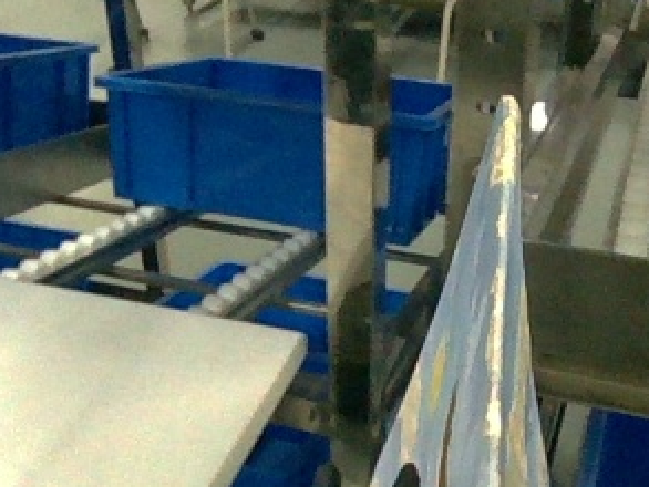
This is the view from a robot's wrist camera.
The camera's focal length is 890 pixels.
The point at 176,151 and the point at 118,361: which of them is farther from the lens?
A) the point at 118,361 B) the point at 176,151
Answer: B)
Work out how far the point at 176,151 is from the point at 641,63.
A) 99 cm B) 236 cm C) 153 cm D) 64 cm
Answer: D)
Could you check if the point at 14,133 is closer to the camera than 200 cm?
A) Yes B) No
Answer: A)
